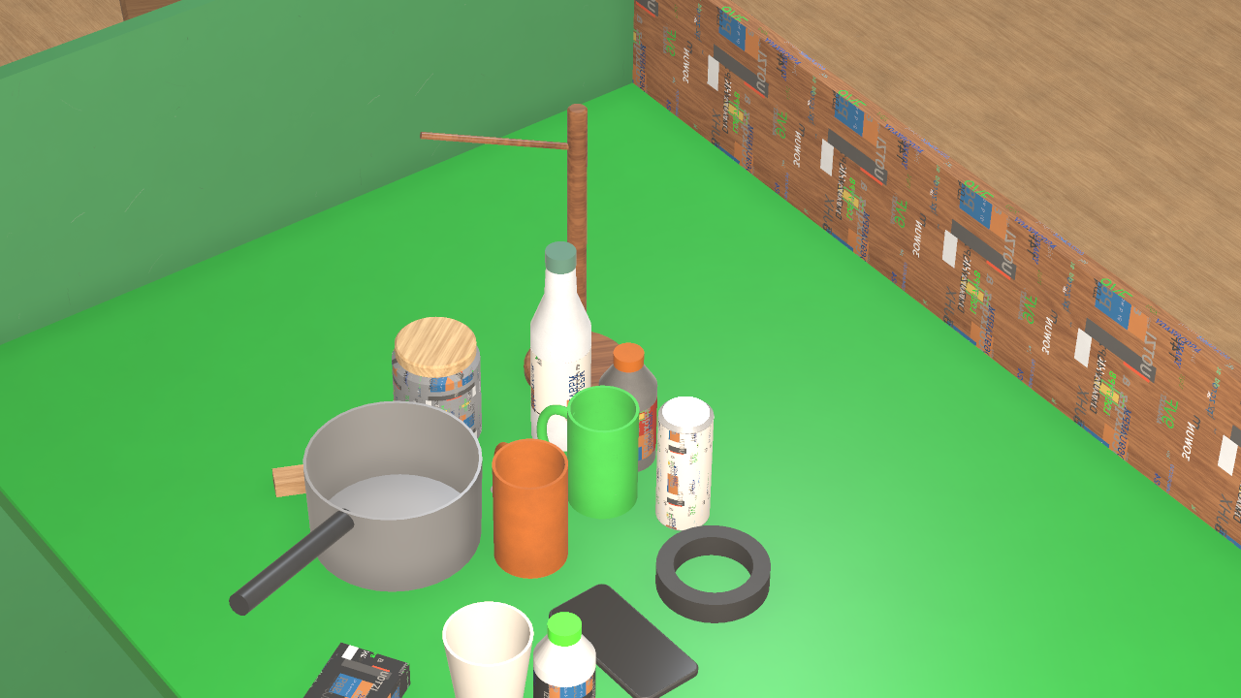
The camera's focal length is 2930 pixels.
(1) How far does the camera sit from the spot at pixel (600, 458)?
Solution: 2.81 meters
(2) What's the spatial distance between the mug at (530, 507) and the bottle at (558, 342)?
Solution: 0.19 meters
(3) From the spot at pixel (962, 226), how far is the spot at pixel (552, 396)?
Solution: 0.47 meters
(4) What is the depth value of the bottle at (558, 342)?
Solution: 2.85 meters
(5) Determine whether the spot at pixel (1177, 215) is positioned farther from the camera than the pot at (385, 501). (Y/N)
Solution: Y
